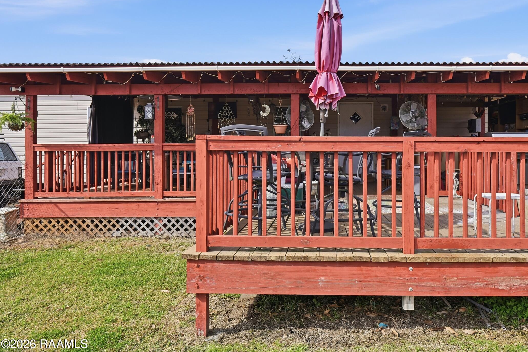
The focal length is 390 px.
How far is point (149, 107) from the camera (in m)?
6.590
